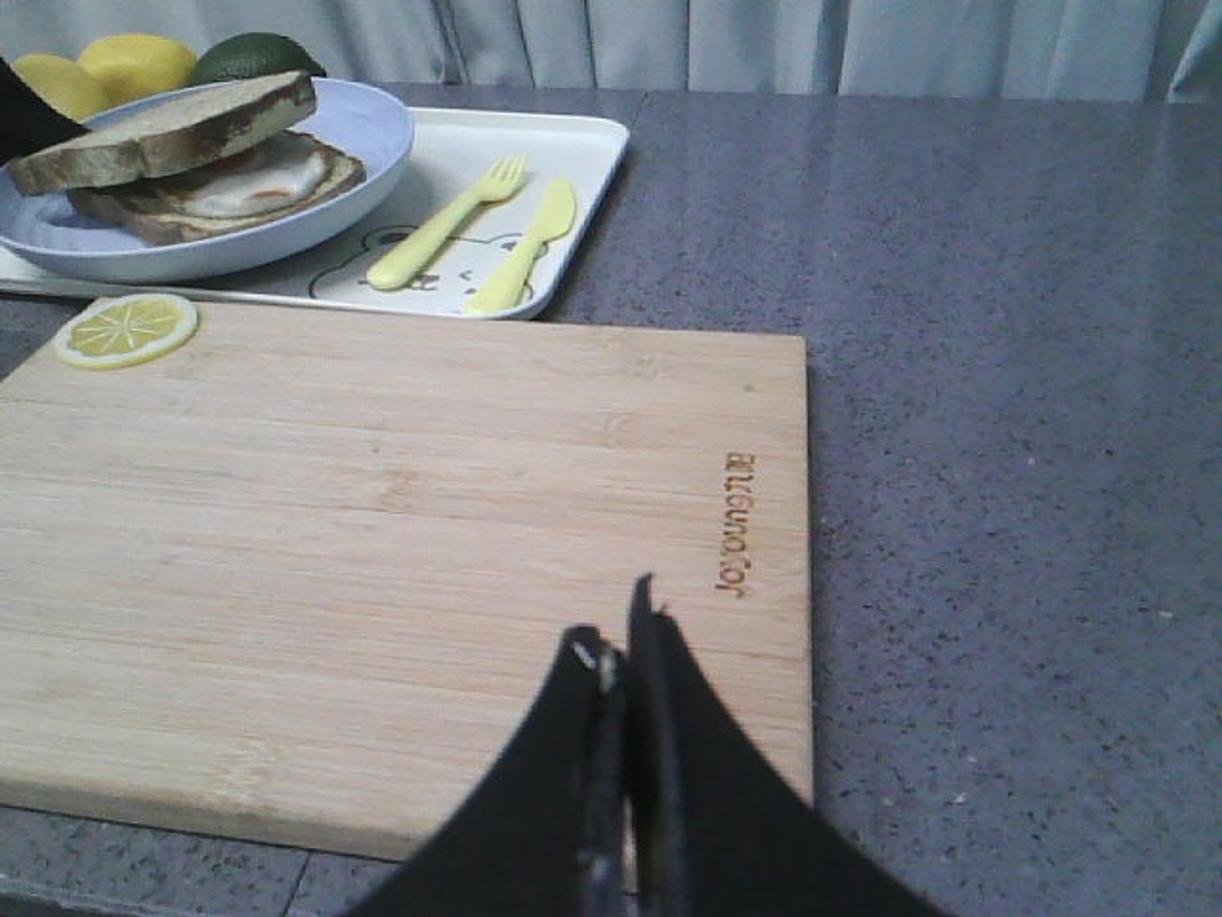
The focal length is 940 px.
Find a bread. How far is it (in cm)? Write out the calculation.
Location: (167, 211)
Edges: (107, 223), (352, 156)
Size in the image = √((352 − 107)² + (223 − 156)²) = 254 px
Real size ≈ 13.1 cm
Depth = focal length × real size / size in the image = 940 × 13.1 / 254 = 48.5 cm
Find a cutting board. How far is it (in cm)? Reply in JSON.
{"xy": [308, 543], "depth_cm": 31.2}
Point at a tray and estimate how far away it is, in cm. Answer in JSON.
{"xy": [579, 148], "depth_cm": 62.0}
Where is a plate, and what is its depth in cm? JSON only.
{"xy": [358, 119], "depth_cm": 57.5}
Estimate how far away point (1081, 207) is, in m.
0.541
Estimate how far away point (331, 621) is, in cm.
28.5
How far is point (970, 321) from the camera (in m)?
0.444
